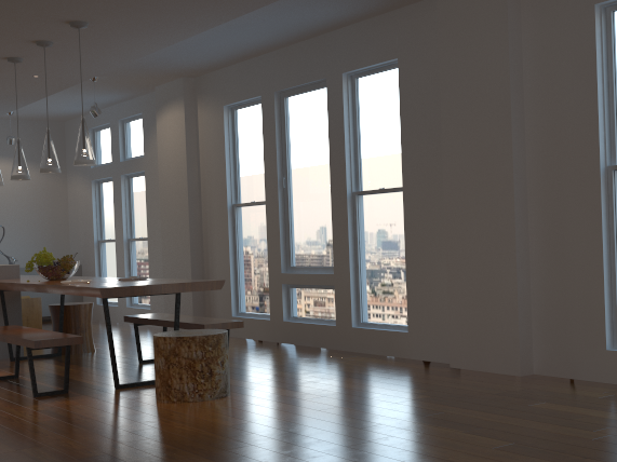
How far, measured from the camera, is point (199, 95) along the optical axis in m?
10.2

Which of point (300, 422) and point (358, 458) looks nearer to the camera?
point (358, 458)

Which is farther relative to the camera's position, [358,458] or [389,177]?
[389,177]

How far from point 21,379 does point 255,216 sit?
298cm

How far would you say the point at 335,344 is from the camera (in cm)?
822

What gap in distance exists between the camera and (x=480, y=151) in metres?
6.49

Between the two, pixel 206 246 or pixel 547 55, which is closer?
pixel 547 55

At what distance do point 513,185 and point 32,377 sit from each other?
3.38 metres

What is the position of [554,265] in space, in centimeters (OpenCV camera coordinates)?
(160, 22, 612)

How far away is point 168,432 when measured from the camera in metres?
4.94

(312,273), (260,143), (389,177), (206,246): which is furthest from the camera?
(206,246)

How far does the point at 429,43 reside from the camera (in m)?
7.09

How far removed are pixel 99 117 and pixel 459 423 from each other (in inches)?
344

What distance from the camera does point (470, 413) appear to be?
5019mm

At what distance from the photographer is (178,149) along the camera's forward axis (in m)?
10.3

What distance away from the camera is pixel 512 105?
6249 mm

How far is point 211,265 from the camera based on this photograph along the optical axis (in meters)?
10.1

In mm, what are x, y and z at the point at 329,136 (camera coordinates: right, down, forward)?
(178, -806, 8209)

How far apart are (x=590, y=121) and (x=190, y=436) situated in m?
3.07

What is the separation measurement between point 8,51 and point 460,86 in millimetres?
3599

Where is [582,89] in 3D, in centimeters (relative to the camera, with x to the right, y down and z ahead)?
(171, -89, 589)

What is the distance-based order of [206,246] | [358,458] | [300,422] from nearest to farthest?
1. [358,458]
2. [300,422]
3. [206,246]

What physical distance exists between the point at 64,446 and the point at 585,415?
2613mm
